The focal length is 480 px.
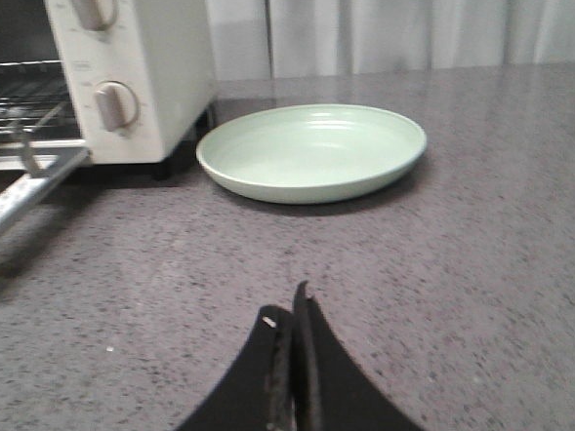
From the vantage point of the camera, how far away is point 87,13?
0.332 meters

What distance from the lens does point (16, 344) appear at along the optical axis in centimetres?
25.9

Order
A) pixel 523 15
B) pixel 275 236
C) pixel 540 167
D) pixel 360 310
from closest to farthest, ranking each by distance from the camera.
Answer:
1. pixel 360 310
2. pixel 275 236
3. pixel 540 167
4. pixel 523 15

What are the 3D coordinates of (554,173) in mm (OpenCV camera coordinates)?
(212, -34, 389)

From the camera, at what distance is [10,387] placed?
0.233 meters

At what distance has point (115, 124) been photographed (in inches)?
14.57

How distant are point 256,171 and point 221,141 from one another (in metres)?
0.054

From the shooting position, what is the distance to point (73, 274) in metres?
0.312

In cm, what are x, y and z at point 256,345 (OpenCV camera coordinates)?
(-0.6, 2.5, 9.2)

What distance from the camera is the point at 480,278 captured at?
280mm

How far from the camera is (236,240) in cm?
33.4

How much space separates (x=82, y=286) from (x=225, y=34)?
51.5 cm

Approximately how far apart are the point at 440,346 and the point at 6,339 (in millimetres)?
229

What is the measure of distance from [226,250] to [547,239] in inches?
8.11

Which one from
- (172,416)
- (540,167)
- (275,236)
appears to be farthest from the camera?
(540,167)

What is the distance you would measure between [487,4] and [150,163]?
524 mm

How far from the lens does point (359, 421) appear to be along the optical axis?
68mm

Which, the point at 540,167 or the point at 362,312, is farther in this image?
the point at 540,167

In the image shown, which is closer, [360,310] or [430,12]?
[360,310]

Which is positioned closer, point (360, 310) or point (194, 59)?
point (360, 310)

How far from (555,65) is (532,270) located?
51.9cm

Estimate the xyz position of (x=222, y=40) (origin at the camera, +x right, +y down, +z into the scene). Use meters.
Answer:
(-0.097, -0.261, 0.714)

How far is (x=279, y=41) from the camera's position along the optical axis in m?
0.709
